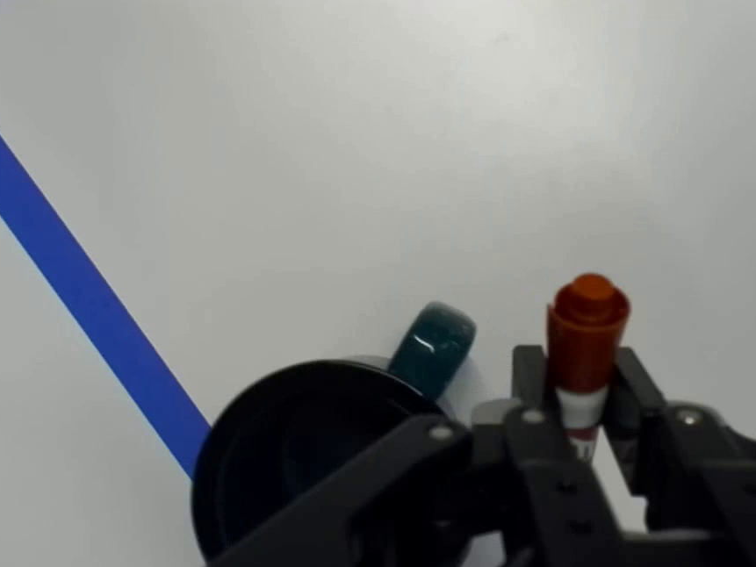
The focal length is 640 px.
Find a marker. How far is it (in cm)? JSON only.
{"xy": [588, 314], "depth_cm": 14.7}
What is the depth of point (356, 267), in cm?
32.1
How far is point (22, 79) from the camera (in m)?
0.32
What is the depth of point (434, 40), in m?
0.32
